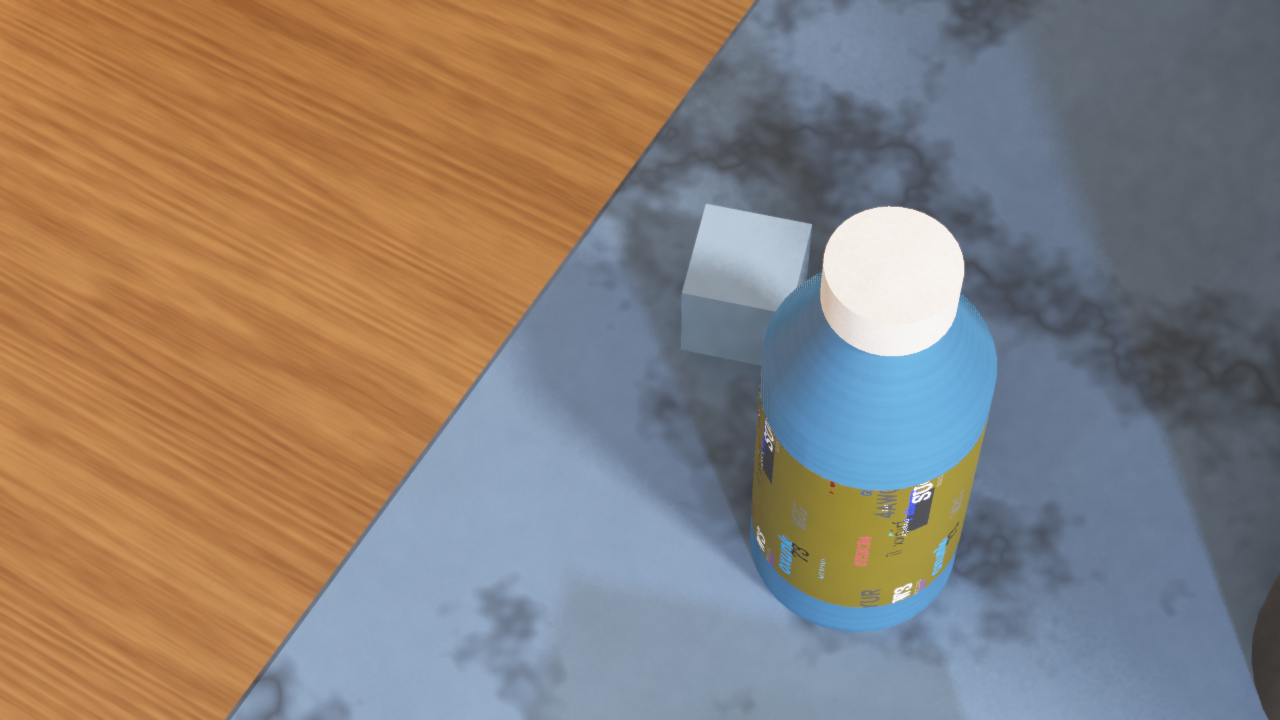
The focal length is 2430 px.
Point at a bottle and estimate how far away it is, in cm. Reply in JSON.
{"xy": [870, 425], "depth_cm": 53.5}
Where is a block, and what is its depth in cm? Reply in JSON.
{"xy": [740, 280], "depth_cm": 63.8}
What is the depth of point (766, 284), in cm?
63.7
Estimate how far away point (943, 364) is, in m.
0.53
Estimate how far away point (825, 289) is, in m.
0.52
